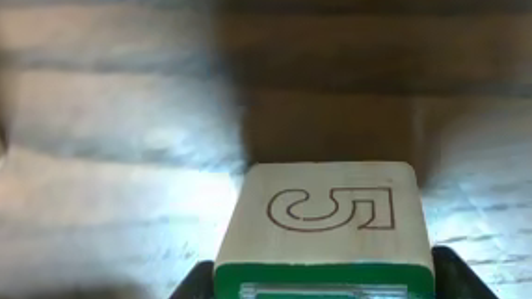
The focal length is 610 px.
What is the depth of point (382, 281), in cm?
8.1
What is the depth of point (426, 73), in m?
0.10
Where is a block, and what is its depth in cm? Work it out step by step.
Position in the image: (324, 266)
Edge pixels: (216, 295), (432, 291)
Size in pixels = √((432 - 216)² + (295 - 291)²) = 216 px
True size ≈ 3.0 cm
Distance = focal length × true size / size in pixels = 610 × 3.0 / 216 = 8.5 cm
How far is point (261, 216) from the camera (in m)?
0.09
